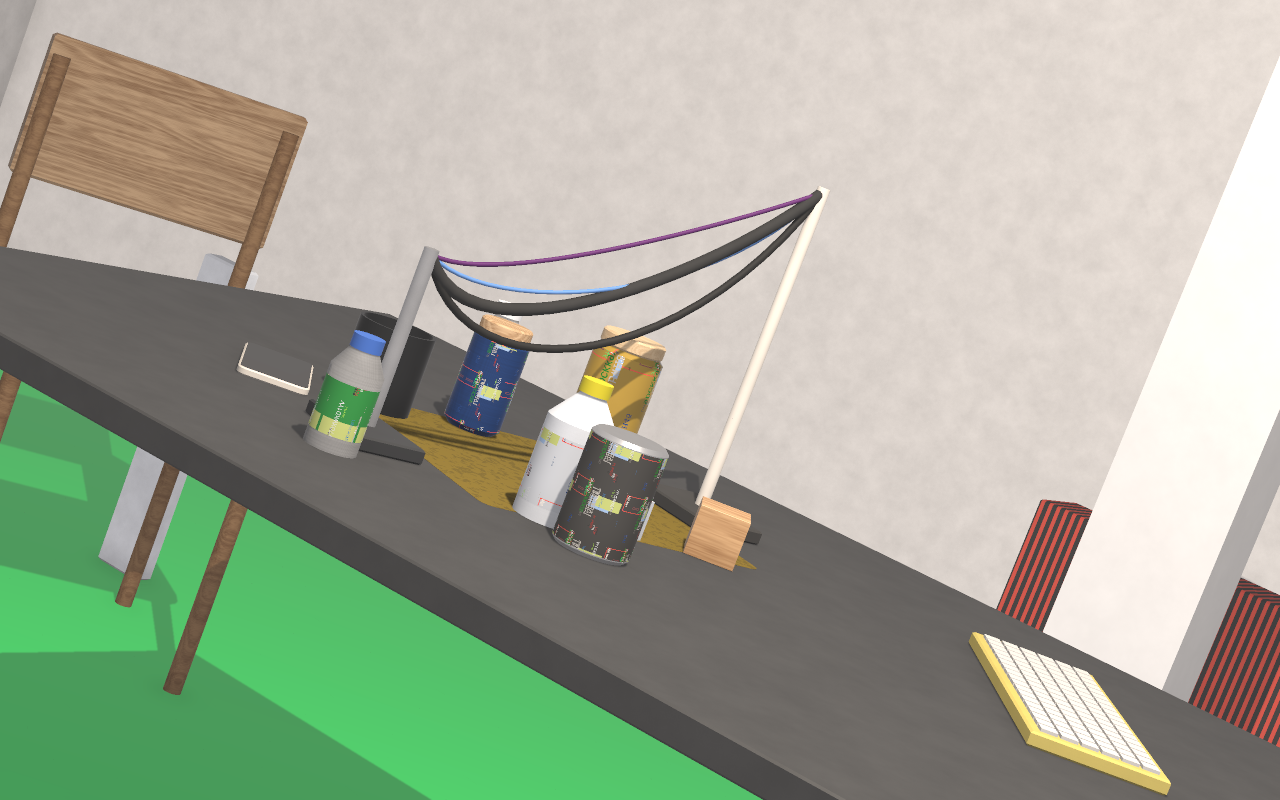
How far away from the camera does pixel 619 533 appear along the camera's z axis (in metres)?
2.20

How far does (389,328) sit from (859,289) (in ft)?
11.80

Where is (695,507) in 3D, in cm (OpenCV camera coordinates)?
(5.7, 11.1, 256.8)

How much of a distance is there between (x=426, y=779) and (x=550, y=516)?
1599 millimetres

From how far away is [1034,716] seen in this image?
2.17 m

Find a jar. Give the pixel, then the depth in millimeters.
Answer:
[487, 379], 2579 millimeters

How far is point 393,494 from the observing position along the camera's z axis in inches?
85.17

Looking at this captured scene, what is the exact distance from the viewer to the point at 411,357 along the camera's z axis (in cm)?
250.2

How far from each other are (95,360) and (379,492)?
305mm

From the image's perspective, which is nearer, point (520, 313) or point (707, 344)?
point (520, 313)

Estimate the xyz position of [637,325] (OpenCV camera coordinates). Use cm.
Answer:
(-0.6, -18.5, 619.1)

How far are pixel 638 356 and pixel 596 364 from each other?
45 millimetres

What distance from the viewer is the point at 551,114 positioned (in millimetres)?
6265

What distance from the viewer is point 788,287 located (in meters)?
2.55

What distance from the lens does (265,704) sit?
12.602 ft

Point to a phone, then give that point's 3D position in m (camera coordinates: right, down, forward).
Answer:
(275, 369), at (-0.364, -0.030, 2.484)

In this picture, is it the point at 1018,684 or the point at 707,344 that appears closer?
the point at 1018,684

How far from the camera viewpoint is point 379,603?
4679mm

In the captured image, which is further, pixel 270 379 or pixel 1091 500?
pixel 1091 500
